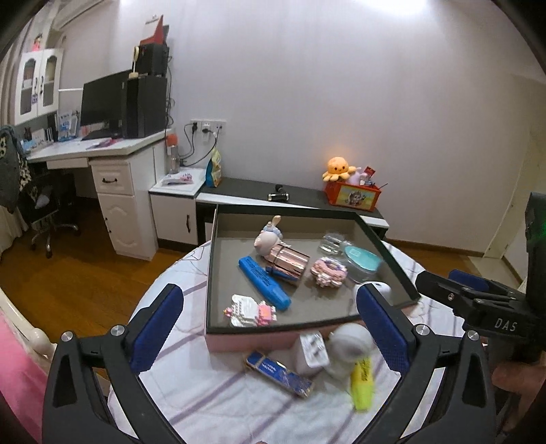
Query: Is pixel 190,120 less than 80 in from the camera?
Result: yes
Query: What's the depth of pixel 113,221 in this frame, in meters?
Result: It's about 1.002 m away.
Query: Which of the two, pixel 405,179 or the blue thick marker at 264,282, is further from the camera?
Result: The farther one is pixel 405,179.
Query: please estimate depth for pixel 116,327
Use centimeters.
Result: Around 6.1 cm.
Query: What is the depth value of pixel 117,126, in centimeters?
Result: That's 107.6 cm.
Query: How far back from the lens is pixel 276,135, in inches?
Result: Somewhere near 49.5 in.
